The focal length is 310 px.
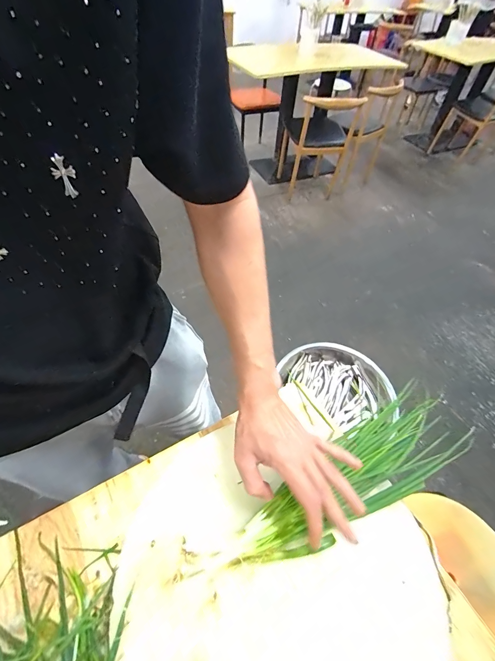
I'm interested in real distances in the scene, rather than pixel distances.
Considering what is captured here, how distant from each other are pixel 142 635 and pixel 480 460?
1.357m

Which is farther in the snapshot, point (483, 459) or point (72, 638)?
point (483, 459)

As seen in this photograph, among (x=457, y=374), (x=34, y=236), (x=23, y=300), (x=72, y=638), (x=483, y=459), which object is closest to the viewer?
(x=34, y=236)

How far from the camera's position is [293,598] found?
352 millimetres

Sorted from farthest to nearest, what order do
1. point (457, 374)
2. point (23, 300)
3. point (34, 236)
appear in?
point (457, 374) > point (23, 300) > point (34, 236)

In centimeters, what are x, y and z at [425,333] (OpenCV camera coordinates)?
(92.3, 1.4, 158.7)

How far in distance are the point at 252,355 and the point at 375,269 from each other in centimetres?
169.8

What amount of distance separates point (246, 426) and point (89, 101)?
0.323 metres

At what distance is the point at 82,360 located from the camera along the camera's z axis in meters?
0.347

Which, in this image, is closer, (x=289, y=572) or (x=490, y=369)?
(x=289, y=572)

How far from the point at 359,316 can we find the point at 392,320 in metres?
0.176

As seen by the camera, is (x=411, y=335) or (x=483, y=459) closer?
(x=483, y=459)

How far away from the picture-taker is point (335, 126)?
7.100 feet

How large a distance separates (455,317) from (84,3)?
1890 millimetres

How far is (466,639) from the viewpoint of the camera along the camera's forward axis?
1.187ft

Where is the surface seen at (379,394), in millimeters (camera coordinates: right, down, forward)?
(534, 260, 1237)

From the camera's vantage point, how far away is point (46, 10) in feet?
0.523

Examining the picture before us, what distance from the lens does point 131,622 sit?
321 millimetres

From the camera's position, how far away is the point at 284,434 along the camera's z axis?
13.92 inches

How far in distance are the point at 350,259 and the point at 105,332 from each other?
5.726 ft

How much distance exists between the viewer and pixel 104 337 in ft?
1.154

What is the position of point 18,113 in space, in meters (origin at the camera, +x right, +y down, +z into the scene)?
(-0.138, -0.131, 0.184)

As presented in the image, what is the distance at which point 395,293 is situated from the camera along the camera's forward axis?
1.696 meters
